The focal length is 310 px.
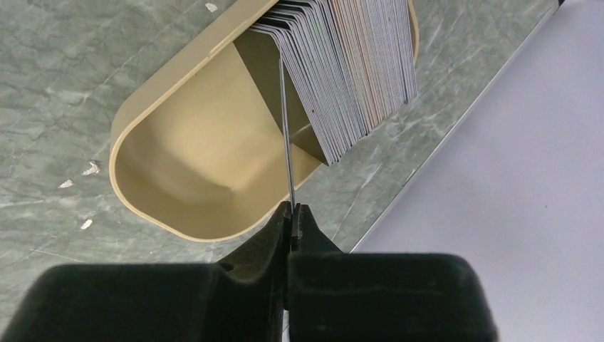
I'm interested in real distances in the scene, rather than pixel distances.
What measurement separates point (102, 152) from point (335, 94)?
0.14 meters

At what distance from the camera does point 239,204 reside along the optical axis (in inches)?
8.91

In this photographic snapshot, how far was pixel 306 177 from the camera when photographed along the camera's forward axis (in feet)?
0.67

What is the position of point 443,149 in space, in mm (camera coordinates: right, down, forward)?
(165, -24, 374)

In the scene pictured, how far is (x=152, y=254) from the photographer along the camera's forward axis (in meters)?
0.23

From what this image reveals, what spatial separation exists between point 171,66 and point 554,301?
35.3 cm

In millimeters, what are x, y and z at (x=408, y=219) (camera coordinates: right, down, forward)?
(127, 62, 389)

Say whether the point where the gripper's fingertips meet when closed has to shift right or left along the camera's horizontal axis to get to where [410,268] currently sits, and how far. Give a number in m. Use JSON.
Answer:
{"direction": "right", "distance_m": 0.017}

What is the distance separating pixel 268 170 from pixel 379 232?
222mm

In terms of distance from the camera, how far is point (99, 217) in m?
0.20

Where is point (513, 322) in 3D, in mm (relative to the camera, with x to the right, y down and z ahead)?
(192, 142, 284)

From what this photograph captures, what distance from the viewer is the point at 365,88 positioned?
0.558 ft

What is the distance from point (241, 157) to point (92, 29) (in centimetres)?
10.9

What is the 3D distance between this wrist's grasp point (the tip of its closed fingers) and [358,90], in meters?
0.07

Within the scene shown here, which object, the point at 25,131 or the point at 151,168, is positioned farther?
the point at 151,168

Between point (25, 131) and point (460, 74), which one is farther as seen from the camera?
point (460, 74)

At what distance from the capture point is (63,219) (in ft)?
0.61

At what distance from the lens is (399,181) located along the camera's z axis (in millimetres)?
340

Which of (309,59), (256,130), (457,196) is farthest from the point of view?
(457,196)

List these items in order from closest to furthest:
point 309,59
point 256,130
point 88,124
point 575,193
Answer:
1. point 309,59
2. point 88,124
3. point 256,130
4. point 575,193

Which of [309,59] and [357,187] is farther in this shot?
[357,187]

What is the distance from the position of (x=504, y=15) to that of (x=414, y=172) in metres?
0.17

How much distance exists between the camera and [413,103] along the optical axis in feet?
0.94

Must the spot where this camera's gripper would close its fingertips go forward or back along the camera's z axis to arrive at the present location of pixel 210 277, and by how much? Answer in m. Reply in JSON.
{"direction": "back", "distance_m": 0.115}

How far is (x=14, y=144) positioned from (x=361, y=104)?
181 mm

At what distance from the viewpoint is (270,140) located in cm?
22.3

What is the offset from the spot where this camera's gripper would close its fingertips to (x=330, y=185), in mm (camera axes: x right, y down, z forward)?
(27, -4, 139)
